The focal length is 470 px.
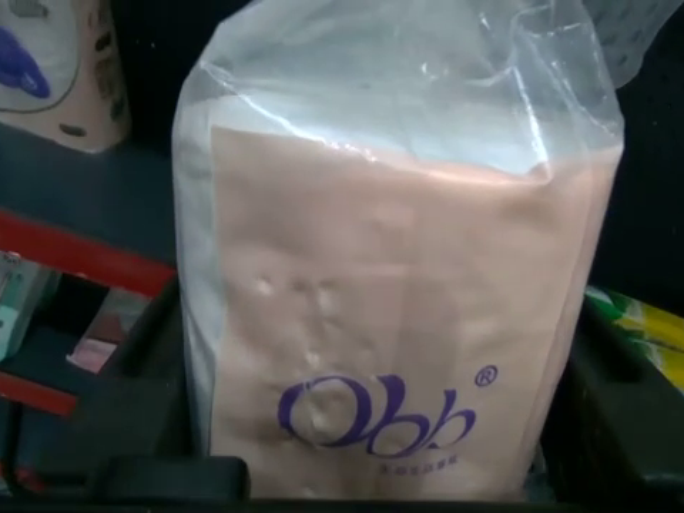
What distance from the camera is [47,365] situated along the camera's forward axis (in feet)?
2.402

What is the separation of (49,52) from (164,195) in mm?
159

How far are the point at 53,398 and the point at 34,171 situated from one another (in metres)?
0.434

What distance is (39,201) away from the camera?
0.442 metres

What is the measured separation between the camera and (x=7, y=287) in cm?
73.2

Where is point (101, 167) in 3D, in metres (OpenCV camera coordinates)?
(-0.254, -0.094, 0.485)

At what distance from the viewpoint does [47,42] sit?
393 millimetres

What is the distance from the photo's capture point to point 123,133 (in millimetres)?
515

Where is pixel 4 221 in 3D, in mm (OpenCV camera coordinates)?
(-318, -33, 429)

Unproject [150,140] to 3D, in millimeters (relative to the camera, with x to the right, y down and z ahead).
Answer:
(-219, -132, 524)

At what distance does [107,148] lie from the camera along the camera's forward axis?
504 millimetres

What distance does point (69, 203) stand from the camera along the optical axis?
1.473 ft

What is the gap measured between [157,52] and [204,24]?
0.059m

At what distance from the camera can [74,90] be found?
17.21 inches

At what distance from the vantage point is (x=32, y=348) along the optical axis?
0.743 meters
